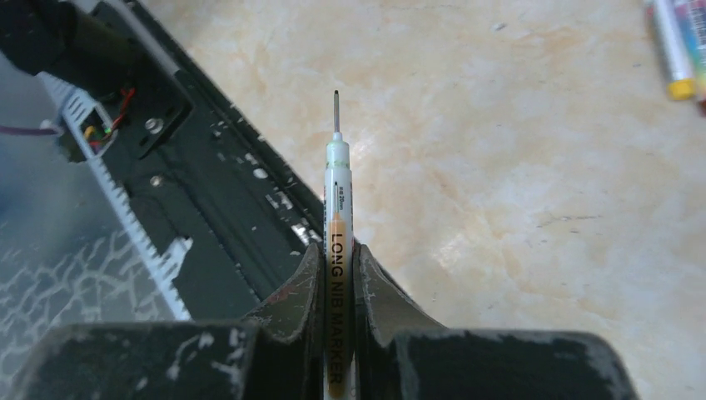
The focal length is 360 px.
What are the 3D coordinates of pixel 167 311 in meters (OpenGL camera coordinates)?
(-0.144, -0.084, -0.276)

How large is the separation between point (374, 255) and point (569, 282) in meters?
0.111

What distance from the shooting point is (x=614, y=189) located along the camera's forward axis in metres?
0.194

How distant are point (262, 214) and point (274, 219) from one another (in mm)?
11

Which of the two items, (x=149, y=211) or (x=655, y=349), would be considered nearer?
(x=655, y=349)

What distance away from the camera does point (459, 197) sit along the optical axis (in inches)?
8.75

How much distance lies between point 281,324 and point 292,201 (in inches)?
7.65

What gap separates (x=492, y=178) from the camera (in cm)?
21.7

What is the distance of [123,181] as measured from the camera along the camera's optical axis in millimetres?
321

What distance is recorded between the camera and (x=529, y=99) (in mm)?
218

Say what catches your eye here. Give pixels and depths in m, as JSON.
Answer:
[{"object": "uncapped pen", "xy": [337, 218], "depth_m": 0.138}]

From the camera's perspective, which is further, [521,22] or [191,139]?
[191,139]

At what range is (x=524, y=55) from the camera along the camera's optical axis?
0.224 meters

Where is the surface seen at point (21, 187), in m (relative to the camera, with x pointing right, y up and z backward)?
(-0.356, 0.016, -0.381)

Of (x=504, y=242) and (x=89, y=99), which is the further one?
(x=89, y=99)

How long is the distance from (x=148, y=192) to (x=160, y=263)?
2.53 inches

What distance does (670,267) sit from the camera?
0.587 ft

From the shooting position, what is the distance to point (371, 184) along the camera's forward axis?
0.245 m
